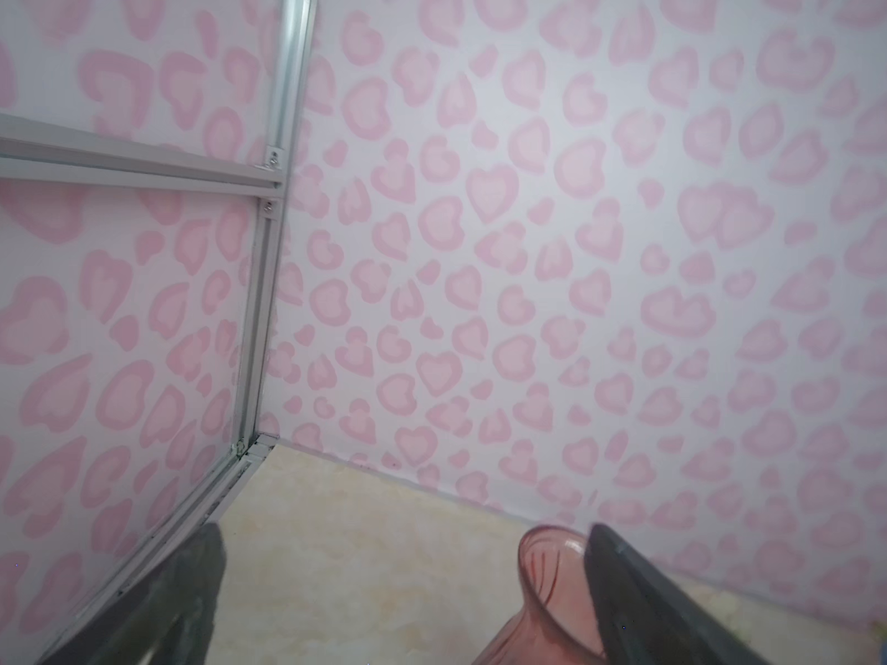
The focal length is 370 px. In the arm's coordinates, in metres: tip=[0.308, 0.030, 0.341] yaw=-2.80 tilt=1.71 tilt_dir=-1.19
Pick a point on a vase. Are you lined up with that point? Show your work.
Vase: pixel (553, 633)
Going straight down, the gripper lands: below the picture
Gap right in the picture ≈ 0.132 m
Gap up in the picture ≈ 0.088 m
Picture right, in the arm's axes = (cos(yaw), sin(yaw)) = (cos(-2.80), sin(-2.80)) = (-0.942, -0.335)
Picture up, in the arm's axes = (-sin(yaw), cos(yaw)) = (0.335, -0.942)
Move = gap right * picture right + gap up * picture up = 0.132 * (-0.942, -0.335) + 0.088 * (0.335, -0.942) = (-0.095, -0.127) m
Target = tip + move = (0.308, 0.030) + (-0.095, -0.127) = (0.213, -0.097) m
Length of the move = sqrt((-0.095)^2 + (-0.127)^2) = 0.159 m
Lined up (within 0.02 m)? 0.159 >= 0.02, so no
